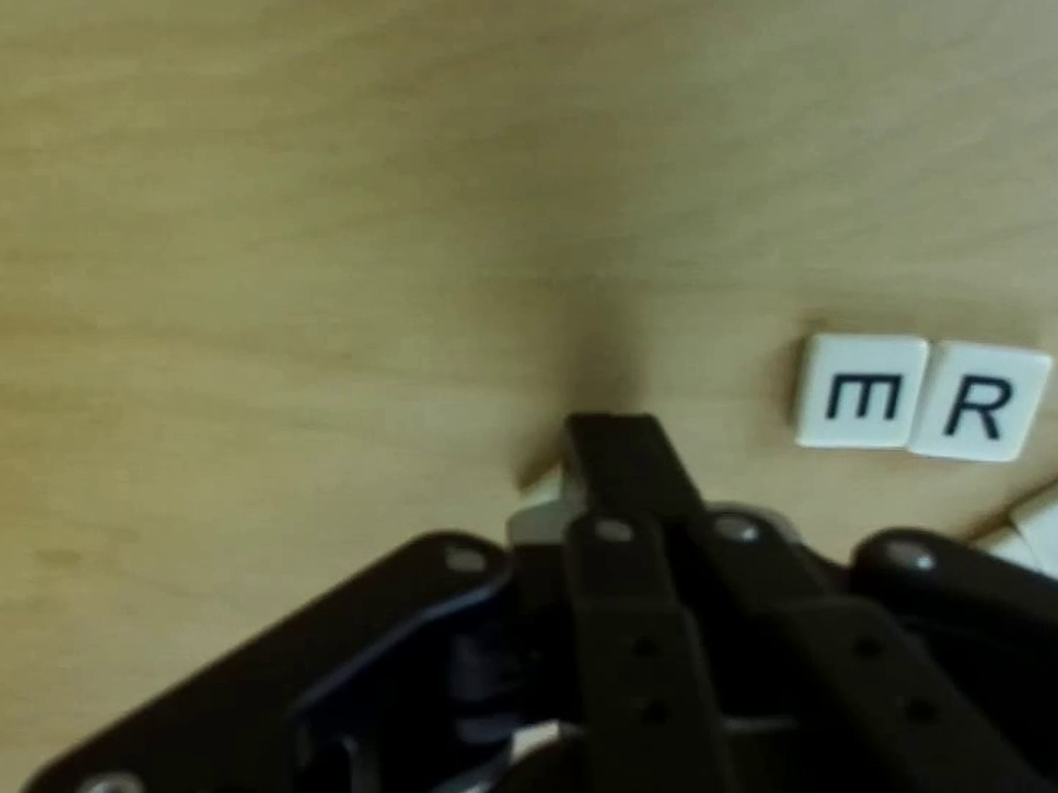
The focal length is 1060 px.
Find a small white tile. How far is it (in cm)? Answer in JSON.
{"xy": [861, 368], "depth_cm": 16.5}
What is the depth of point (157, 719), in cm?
9.5
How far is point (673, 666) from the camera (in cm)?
9.5
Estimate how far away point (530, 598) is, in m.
0.124
